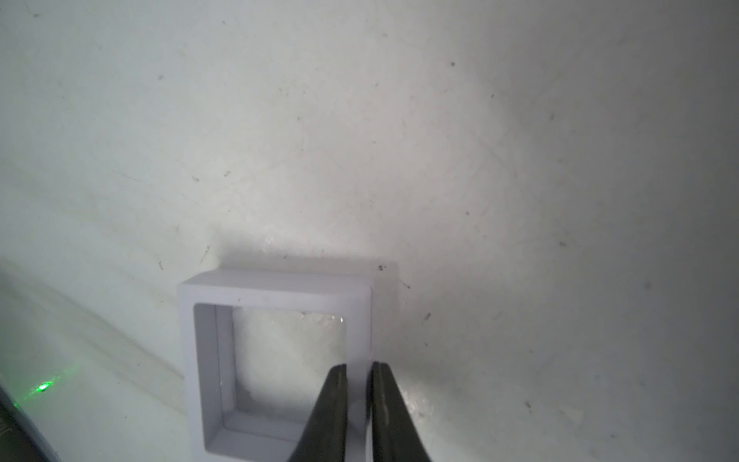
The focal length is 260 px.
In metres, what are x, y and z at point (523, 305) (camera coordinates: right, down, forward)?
(0.056, 0.024, 0.088)

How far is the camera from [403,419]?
0.068 metres

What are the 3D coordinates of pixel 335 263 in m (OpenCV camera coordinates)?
(-0.009, 0.011, 0.098)

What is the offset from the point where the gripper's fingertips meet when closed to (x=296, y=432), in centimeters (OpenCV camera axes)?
(-2.6, 2.5, 0.9)

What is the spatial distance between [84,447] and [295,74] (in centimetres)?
19.7

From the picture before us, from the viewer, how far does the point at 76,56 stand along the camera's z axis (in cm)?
10.6

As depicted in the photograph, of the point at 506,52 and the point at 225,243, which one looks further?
the point at 225,243

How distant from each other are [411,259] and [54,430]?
7.90 inches

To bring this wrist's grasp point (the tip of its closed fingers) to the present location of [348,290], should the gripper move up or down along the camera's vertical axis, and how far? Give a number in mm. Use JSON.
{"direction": "up", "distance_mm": 33}

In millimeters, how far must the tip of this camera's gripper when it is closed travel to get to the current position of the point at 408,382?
19

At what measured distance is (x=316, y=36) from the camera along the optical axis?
0.088 metres

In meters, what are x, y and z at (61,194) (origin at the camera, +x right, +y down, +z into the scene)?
(-0.133, -0.015, 0.115)

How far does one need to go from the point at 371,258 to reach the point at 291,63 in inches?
2.77

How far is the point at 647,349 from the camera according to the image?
3.28 inches

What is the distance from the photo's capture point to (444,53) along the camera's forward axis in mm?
83

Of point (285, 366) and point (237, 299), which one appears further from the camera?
point (285, 366)

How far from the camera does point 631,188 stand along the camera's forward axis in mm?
79

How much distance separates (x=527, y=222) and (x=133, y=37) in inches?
6.25

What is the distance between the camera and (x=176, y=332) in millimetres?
113

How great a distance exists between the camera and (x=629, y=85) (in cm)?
7.6

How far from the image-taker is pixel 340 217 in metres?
0.095

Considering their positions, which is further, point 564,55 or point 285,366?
point 285,366

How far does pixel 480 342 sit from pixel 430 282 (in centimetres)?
2.7

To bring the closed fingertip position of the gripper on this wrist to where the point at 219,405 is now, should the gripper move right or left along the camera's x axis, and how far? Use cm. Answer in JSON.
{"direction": "left", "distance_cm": 5.6}

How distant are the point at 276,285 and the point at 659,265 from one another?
0.398ft
